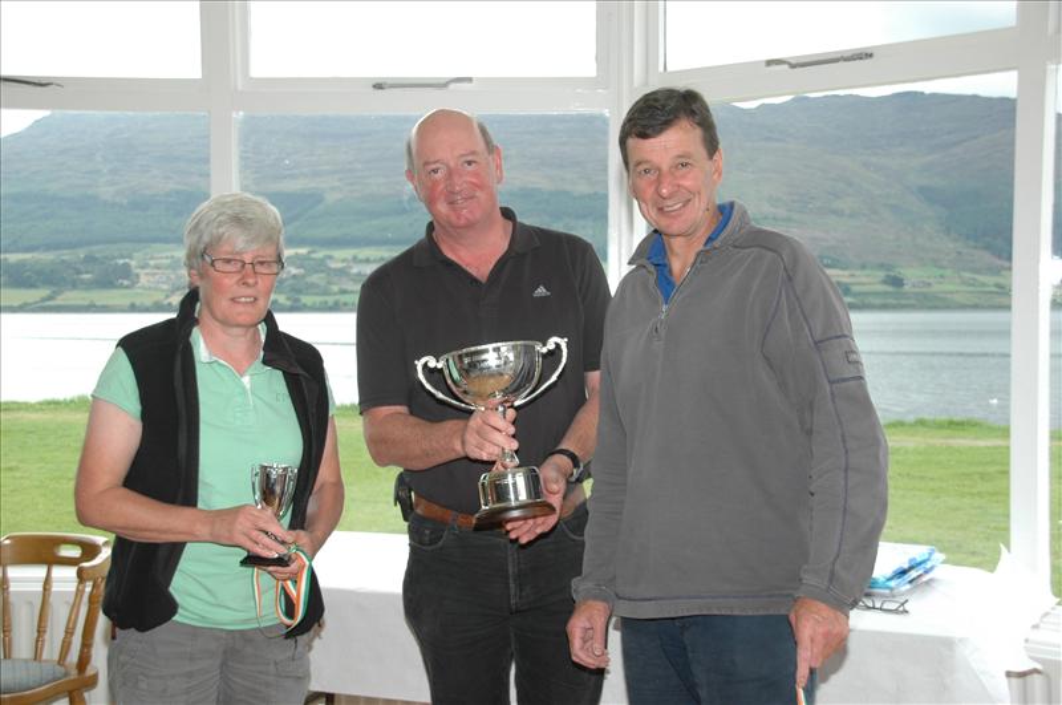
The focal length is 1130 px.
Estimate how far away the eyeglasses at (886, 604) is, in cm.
304.1
